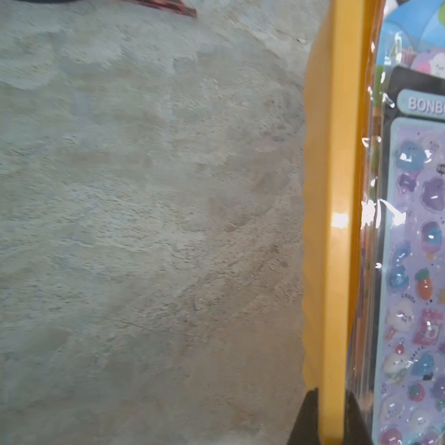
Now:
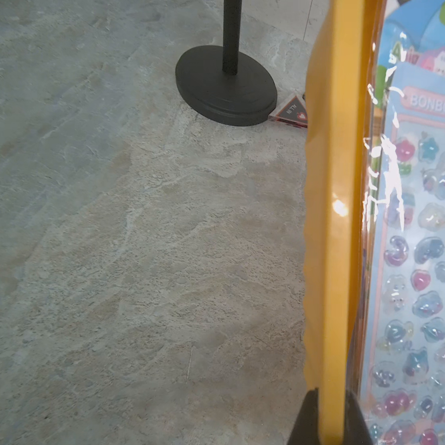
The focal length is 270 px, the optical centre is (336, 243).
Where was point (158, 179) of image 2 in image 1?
out of view
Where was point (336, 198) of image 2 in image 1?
moved
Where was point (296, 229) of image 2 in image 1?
[167, 163]
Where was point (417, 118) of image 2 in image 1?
moved
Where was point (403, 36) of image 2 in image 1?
moved
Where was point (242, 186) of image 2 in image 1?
[61, 105]
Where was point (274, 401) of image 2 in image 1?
[161, 401]
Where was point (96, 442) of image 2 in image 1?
out of view
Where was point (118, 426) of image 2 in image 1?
out of view
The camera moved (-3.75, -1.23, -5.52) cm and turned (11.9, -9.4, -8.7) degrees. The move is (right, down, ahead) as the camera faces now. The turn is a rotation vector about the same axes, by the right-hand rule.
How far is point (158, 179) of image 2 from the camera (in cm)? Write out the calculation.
In image 1: out of view, so can't triangulate
Estimated depth ≈ 23.8 cm
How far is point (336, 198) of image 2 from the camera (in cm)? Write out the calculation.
In image 1: it moved, so can't triangulate
Estimated depth ≈ 6.7 cm
